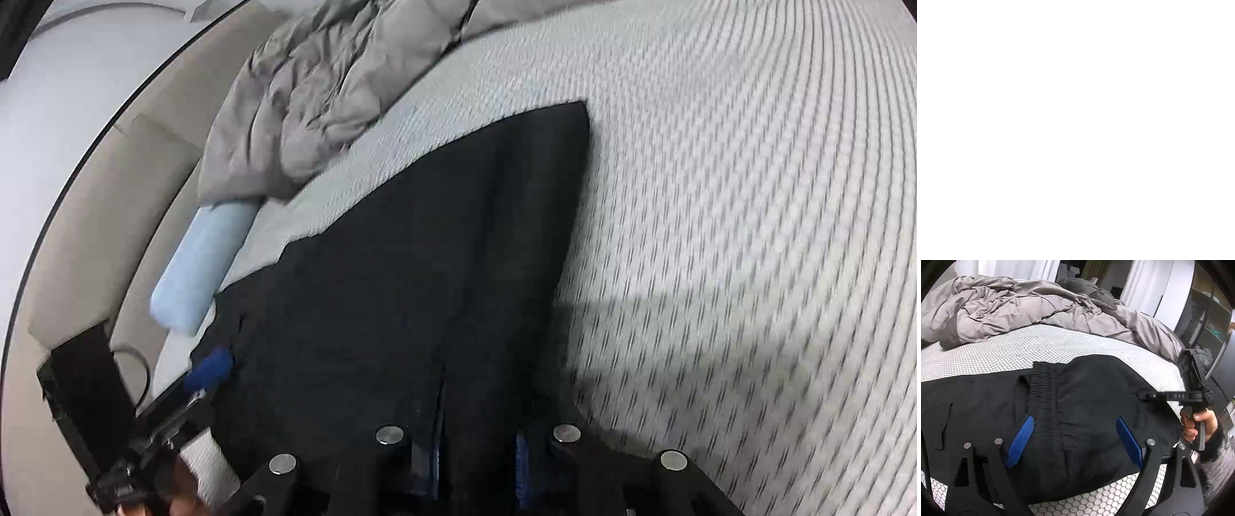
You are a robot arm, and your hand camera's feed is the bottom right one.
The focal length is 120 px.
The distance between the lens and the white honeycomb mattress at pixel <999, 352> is 30.5 cm.
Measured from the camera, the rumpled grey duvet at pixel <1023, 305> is 44.7 cm away.
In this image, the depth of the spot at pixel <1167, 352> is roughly 61.6 cm.
